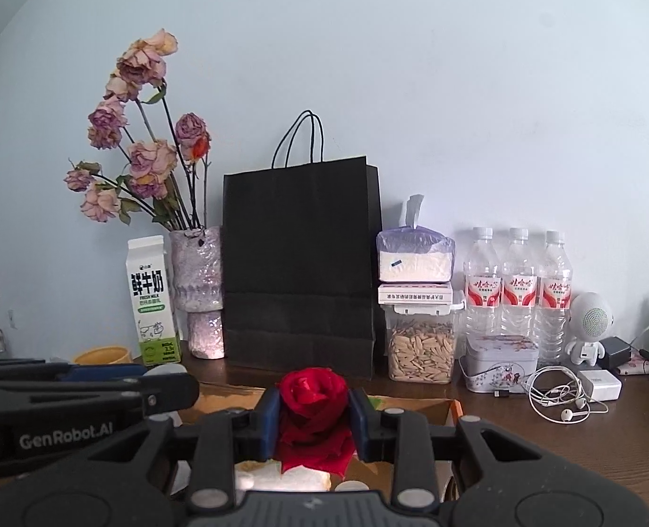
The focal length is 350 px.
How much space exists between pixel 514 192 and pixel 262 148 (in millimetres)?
454

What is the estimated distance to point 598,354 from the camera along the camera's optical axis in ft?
1.47

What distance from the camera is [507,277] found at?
495mm

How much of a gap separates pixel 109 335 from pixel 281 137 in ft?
2.36

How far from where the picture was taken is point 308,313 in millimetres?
530

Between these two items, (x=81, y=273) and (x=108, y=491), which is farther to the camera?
(x=81, y=273)

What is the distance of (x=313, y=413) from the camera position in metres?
0.13

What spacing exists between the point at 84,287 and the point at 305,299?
763mm

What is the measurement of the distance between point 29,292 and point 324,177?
4.156 feet

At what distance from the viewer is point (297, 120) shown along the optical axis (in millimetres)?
564

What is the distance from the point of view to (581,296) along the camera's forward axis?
0.47 m

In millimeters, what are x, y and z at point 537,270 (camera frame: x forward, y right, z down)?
(483, 335, 1)

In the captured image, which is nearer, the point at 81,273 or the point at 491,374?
the point at 491,374

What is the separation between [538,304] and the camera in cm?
48.3

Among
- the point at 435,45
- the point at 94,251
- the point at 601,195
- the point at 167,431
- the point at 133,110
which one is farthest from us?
the point at 94,251

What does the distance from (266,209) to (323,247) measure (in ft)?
0.38

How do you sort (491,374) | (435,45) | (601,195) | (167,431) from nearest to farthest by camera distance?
(167,431), (491,374), (601,195), (435,45)

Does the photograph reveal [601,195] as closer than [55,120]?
Yes

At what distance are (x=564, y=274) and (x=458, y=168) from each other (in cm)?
24.1

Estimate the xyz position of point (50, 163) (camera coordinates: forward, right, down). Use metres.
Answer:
(0.889, -0.913, -0.382)

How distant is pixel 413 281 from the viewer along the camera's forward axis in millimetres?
455

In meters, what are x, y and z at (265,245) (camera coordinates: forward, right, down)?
(0.550, -0.093, -0.029)

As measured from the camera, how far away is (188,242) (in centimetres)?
57.2
